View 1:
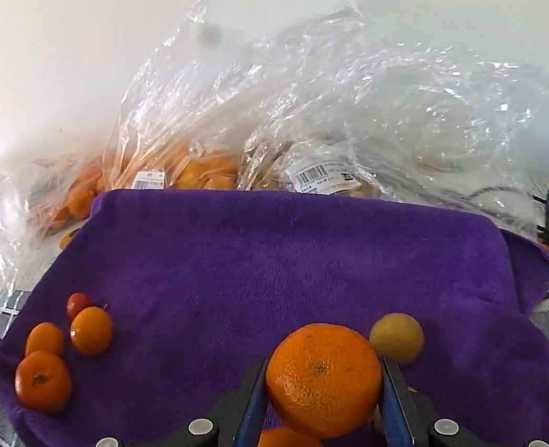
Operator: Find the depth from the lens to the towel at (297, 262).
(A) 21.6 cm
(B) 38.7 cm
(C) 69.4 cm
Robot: (A) 21.6 cm
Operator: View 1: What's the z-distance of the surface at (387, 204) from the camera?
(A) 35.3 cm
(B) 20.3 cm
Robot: (B) 20.3 cm
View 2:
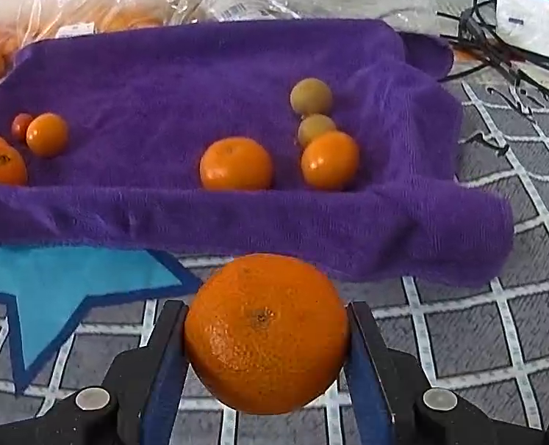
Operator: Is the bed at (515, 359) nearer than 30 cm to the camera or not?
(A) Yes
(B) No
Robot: (A) Yes
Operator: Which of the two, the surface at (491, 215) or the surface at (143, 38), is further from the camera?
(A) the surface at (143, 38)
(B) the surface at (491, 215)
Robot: (A) the surface at (143, 38)
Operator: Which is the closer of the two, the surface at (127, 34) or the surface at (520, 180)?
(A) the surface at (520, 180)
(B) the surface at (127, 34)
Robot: (A) the surface at (520, 180)
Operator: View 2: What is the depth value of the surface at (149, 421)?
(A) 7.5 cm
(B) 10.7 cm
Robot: (A) 7.5 cm
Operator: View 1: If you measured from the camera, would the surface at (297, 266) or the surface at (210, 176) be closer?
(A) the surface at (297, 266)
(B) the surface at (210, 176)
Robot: (A) the surface at (297, 266)
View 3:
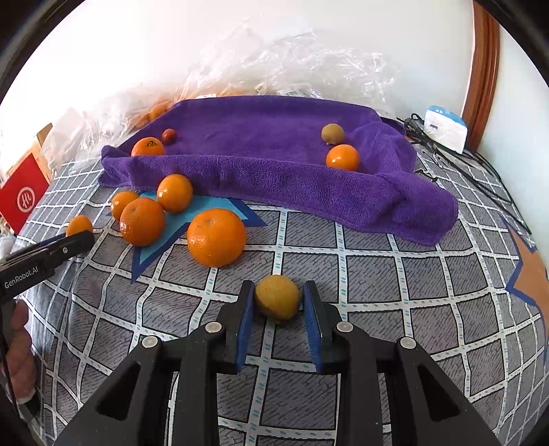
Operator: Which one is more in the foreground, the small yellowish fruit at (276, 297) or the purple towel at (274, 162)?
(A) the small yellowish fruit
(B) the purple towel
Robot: (A) the small yellowish fruit
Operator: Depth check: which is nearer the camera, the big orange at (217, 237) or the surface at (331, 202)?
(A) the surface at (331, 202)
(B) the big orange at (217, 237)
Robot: (B) the big orange at (217, 237)
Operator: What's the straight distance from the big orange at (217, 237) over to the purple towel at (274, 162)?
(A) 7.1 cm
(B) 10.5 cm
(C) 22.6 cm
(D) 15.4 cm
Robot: (A) 7.1 cm
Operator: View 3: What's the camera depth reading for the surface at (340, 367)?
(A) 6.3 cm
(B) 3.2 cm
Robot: (A) 6.3 cm
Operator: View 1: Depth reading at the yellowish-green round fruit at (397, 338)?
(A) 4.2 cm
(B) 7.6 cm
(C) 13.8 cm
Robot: (C) 13.8 cm
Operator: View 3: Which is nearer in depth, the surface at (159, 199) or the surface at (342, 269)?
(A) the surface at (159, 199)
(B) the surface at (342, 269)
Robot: (B) the surface at (342, 269)
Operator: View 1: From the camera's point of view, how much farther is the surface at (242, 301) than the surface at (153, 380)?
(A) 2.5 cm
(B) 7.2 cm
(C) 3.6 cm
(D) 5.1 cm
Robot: (C) 3.6 cm
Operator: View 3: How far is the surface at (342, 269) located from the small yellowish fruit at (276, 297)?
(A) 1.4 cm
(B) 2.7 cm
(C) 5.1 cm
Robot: (C) 5.1 cm
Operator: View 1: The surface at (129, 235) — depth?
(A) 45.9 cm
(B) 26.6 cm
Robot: (B) 26.6 cm
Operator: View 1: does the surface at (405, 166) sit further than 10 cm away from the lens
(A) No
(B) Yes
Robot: (B) Yes
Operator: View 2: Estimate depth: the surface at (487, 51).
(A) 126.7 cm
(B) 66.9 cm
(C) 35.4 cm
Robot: (C) 35.4 cm
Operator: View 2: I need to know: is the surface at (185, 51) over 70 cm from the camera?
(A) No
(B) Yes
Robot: (A) No
